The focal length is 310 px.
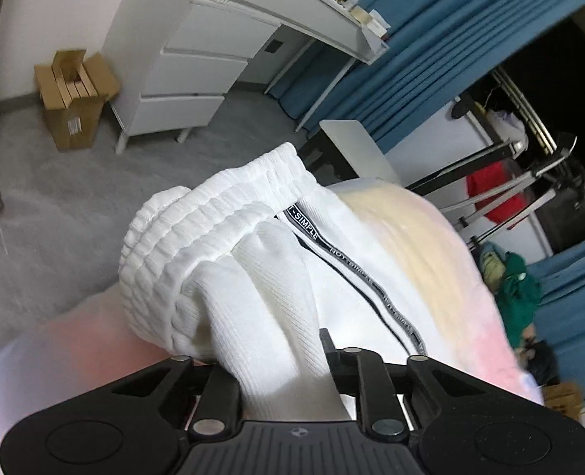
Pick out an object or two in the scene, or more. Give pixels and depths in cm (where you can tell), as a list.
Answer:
- open cardboard box [75,97]: 65.7 cm
- grey carpet [50,225]: 68.7 cm
- metal stand [518,181]: 93.6 cm
- gathered elastic waistband [215,208]

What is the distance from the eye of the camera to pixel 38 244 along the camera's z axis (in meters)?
0.638

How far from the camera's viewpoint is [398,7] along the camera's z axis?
51.36 inches

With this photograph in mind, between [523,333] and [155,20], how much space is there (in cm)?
215.5

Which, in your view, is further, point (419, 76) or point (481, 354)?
point (419, 76)

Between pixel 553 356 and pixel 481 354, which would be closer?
pixel 481 354

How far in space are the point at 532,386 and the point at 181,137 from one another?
148.3cm

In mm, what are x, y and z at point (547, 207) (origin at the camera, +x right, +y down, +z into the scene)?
(1519, -220, 1365)

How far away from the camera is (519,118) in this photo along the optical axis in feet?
5.462

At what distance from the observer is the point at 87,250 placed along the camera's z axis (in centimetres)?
73.6

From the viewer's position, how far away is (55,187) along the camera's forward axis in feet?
2.423

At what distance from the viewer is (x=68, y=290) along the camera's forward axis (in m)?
0.650

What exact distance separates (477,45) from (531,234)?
110.3cm

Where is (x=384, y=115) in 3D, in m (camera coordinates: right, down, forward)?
(0.510, -0.701, 1.591)

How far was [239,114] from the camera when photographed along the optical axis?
5.087ft

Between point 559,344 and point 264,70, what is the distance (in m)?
2.555

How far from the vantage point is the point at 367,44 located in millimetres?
1243
